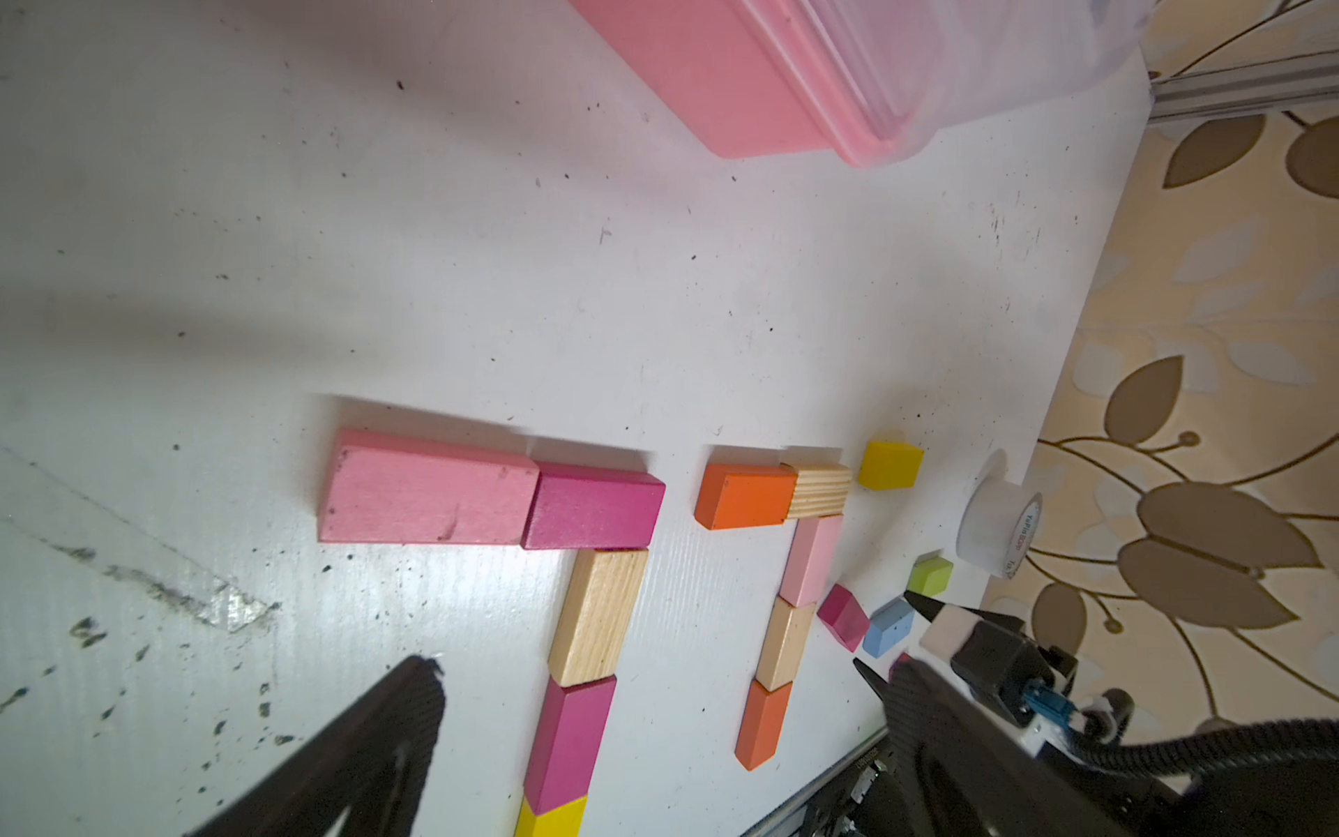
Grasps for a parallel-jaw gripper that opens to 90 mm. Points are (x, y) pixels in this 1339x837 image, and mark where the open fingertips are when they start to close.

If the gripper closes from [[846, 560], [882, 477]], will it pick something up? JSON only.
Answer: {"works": false, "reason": "misses"}

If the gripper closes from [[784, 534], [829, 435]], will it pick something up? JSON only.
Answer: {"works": true}

